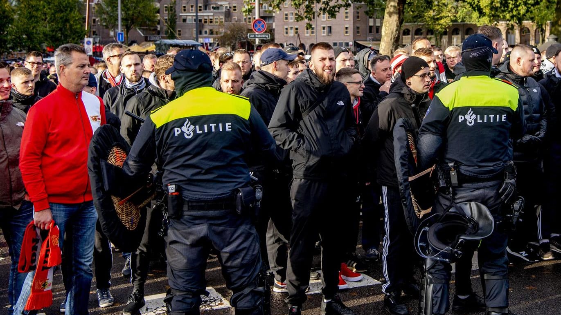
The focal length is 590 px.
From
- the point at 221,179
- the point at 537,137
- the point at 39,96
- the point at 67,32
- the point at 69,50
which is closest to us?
the point at 221,179

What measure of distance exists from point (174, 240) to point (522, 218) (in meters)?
4.58

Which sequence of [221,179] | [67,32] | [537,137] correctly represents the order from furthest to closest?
[67,32], [537,137], [221,179]

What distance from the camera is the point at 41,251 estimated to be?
4527mm

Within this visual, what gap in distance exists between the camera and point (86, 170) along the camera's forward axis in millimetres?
4707

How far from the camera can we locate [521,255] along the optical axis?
6.82 m

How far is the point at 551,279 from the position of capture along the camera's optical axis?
20.2ft

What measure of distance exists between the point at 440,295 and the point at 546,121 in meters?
3.19

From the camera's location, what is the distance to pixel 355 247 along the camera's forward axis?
22.2 ft

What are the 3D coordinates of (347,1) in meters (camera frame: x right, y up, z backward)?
(3.18, 7.44, -28.17)

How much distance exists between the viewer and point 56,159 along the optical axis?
4559 millimetres

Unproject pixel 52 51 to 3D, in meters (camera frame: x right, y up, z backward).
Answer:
(-23.09, 10.80, -59.94)

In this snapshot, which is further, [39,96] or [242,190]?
[39,96]

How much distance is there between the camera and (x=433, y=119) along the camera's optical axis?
15.4 feet

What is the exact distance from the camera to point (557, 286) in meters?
5.96

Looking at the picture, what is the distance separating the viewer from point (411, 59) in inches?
217

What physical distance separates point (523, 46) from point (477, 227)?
3.06 meters

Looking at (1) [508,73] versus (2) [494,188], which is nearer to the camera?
(2) [494,188]

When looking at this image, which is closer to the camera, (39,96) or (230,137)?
(230,137)

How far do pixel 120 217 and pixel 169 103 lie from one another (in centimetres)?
88

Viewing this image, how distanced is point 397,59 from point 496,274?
3.05 m

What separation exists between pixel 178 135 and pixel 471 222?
7.65 feet

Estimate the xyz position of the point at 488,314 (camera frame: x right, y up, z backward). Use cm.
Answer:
(165, -125, -470)
